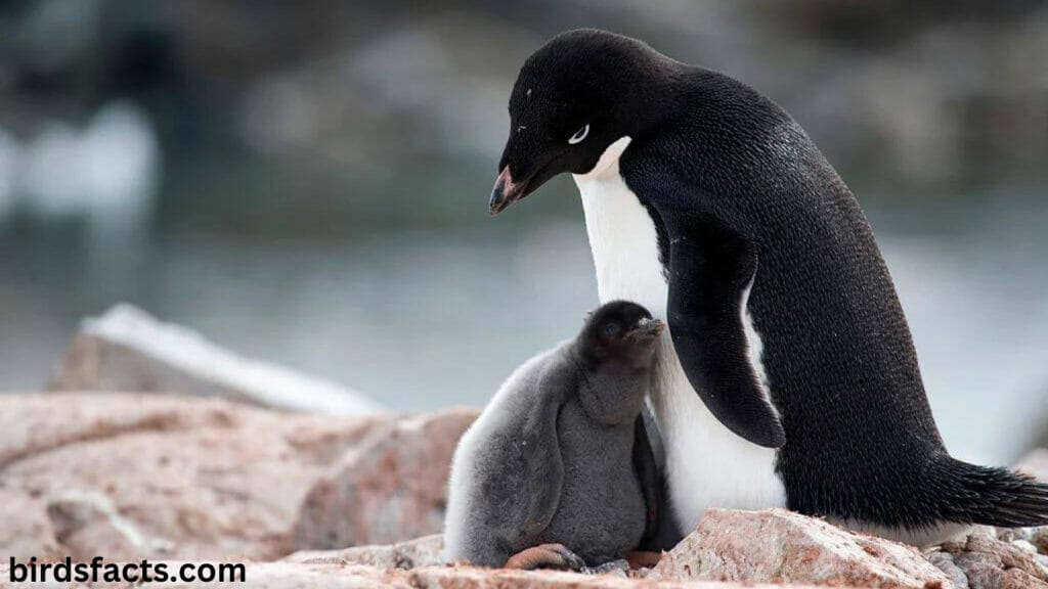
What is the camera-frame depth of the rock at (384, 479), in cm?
1107.2
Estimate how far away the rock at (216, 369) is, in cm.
1426.1
